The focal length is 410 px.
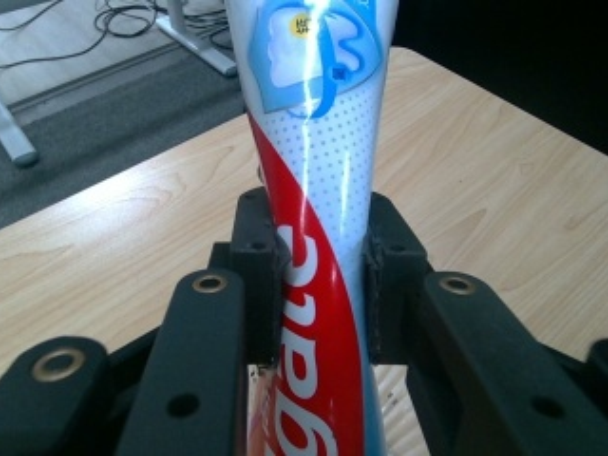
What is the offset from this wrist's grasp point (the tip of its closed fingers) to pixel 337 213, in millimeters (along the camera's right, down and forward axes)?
(7, 2, -23)

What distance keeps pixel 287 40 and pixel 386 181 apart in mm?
282

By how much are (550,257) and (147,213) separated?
1.002ft

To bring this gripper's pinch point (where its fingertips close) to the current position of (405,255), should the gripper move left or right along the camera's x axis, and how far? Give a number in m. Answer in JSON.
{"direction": "right", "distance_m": 0.020}

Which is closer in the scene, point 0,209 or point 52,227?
point 52,227

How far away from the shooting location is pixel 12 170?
3.623 ft

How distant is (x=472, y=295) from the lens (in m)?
0.075

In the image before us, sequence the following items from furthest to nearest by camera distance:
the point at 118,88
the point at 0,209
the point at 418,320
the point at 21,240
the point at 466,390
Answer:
the point at 118,88
the point at 0,209
the point at 21,240
the point at 418,320
the point at 466,390

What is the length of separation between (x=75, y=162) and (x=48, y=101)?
12.64 inches

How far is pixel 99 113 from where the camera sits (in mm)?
1276

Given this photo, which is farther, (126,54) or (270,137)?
(126,54)

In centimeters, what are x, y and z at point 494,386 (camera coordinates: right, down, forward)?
(2.5, 2.1, 5.5)

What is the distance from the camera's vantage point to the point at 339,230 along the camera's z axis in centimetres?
8.5

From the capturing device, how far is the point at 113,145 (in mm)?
1194

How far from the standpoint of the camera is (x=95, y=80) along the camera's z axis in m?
1.371

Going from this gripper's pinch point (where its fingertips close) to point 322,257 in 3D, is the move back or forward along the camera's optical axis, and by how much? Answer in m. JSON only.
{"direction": "back", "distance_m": 0.023}

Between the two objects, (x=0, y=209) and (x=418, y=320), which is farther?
(x=0, y=209)

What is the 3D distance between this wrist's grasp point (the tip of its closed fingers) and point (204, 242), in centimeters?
20.6

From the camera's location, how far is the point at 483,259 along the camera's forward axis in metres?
0.309

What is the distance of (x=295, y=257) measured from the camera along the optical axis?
0.280 ft

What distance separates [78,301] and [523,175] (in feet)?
1.203

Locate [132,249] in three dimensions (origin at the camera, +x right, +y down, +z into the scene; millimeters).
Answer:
(-124, 16, 291)

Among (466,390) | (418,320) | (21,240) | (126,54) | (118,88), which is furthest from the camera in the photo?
(126,54)

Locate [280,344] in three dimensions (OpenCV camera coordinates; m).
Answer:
(-0.005, 0.025, 0.087)

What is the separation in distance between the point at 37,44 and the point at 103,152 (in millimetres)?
685

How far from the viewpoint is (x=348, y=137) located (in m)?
0.084
